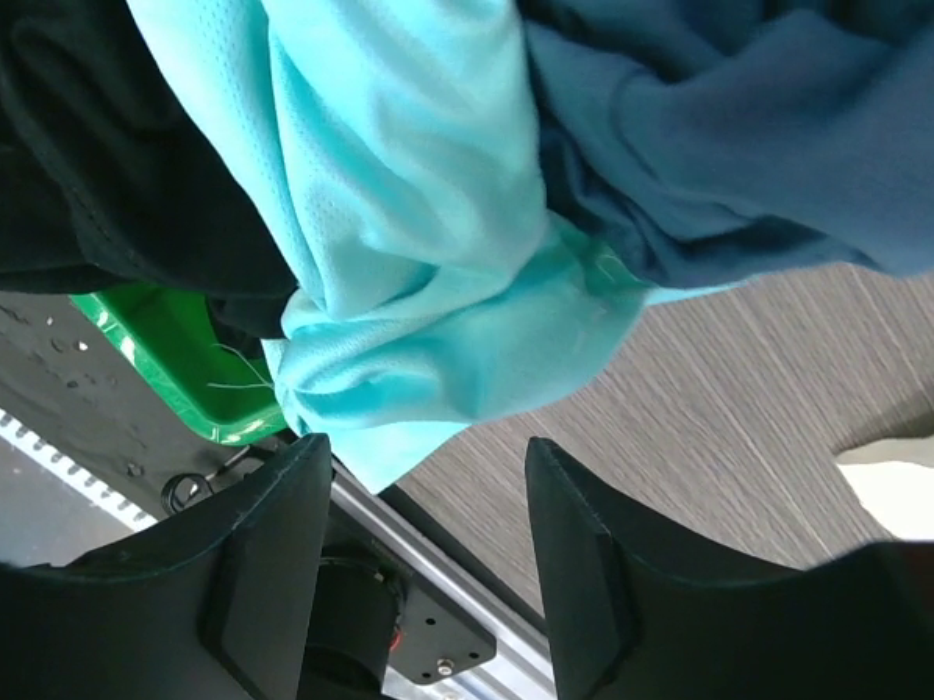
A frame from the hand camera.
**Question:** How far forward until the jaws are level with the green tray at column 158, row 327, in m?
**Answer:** 0.072 m

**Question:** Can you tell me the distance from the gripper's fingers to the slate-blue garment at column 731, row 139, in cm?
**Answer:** 9.2 cm

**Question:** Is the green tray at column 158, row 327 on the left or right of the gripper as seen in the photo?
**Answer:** Left

